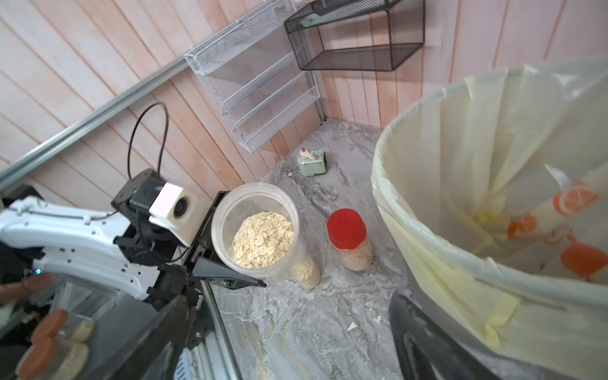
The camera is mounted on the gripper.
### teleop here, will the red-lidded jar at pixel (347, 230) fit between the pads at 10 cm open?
yes

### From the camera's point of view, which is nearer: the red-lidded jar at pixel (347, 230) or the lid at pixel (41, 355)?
the red-lidded jar

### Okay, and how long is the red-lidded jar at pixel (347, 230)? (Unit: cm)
13.2 cm

